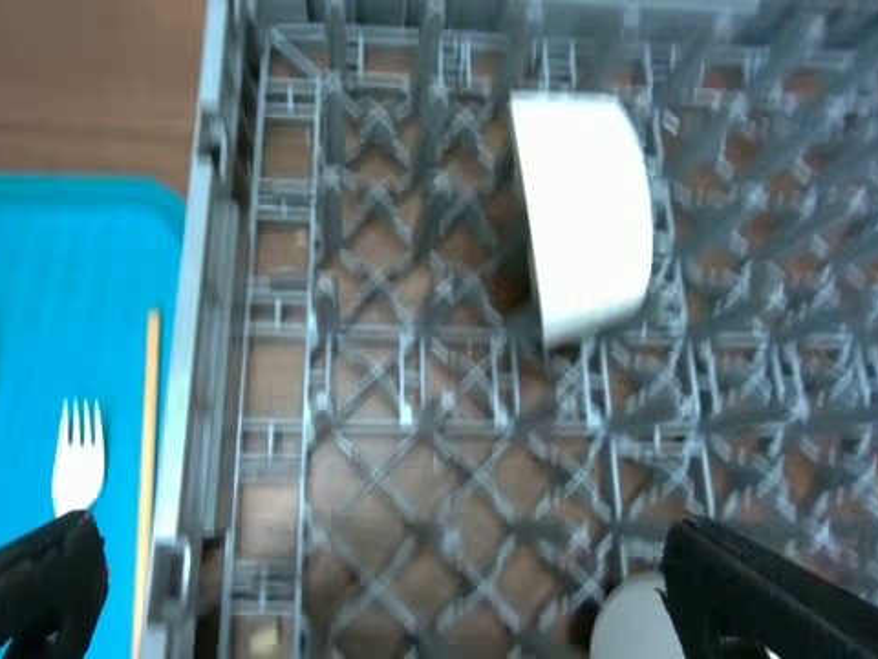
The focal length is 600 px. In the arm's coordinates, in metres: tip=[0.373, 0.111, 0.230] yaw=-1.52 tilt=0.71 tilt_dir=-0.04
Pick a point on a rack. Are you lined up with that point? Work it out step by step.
Rack: at (352, 367)
Spot straight below the gripper: (353, 509)
Offset right in the image ~ -0.001 m
Offset up in the image ~ 0.076 m
Image right, in the arm's axes = (cos(yaw), sin(yaw)) = (cos(-1.52), sin(-1.52)) = (0.051, -0.999)
Image up, in the arm's axes = (-sin(yaw), cos(yaw)) = (0.999, 0.051)
Move = offset right * image right + offset up * image up = -0.001 * (0.051, -0.999) + 0.076 * (0.999, 0.051) = (0.076, 0.005) m
Goal = tip + move = (0.373, 0.111) + (0.076, 0.005) = (0.449, 0.116) m
Length of the move = sqrt(0.076**2 + 0.005**2) = 0.076 m
Lined up (within 0.02 m)? 0.076 >= 0.02, so no
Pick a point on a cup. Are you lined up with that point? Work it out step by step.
Cup: at (582, 209)
Spot straight below the gripper: (353, 509)
Offset right in the image ~ 0.085 m
Offset up in the image ~ 0.114 m
Image right, in the arm's axes = (cos(yaw), sin(yaw)) = (cos(-1.52), sin(-1.52)) = (0.051, -0.999)
Image up, in the arm's axes = (-sin(yaw), cos(yaw)) = (0.999, 0.051)
Move = offset right * image right + offset up * image up = 0.085 * (0.051, -0.999) + 0.114 * (0.999, 0.051) = (0.118, -0.079) m
Goal = tip + move = (0.373, 0.111) + (0.118, -0.079) = (0.491, 0.032) m
Length of the move = sqrt(0.118**2 + (-0.079)**2) = 0.142 m
Lined up (within 0.02 m)? 0.142 >= 0.02, so no
